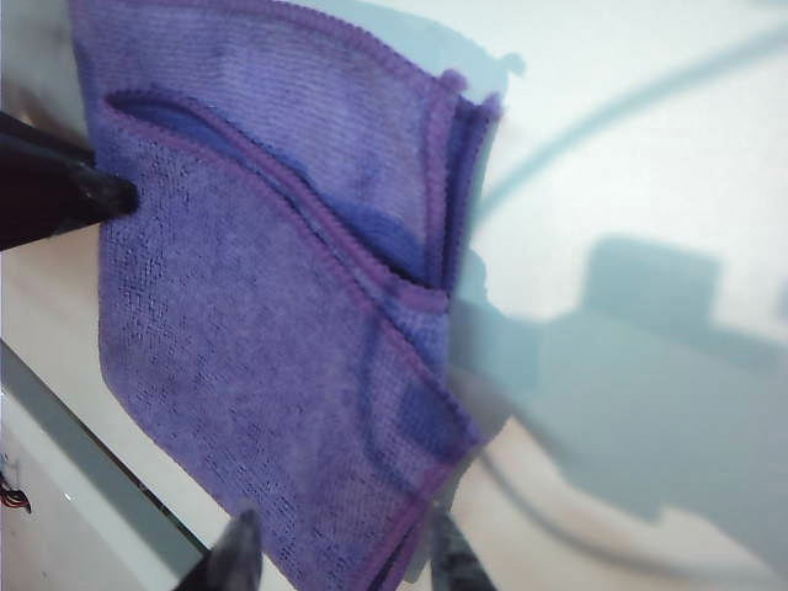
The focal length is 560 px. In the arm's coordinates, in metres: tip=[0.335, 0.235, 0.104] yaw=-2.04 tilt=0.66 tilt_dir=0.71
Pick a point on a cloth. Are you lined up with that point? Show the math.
Cloth: pixel (272, 320)
Going straight down, the gripper lands at: (464, 417)
Gap right in the image ≈ -0.070 m
Gap up in the image ≈ 0.005 m
Image right, in the arm's axes = (cos(yaw), sin(yaw)) = (cos(-2.04), sin(-2.04)) = (-0.452, -0.892)
Image up, in the arm's axes = (-sin(yaw), cos(yaw)) = (0.892, -0.452)
Move = gap right × image right + gap up × image up = -0.070 × (-0.452, -0.892) + 0.005 × (0.892, -0.452) = (0.036, 0.060) m
Target = tip + move = (0.335, 0.235) + (0.036, 0.060) = (0.371, 0.295) m
Distance to move = √(0.036² + 0.060²) = 0.070 m
Lined up (within 0.02 m)? 0.070 ≥ 0.02, so no
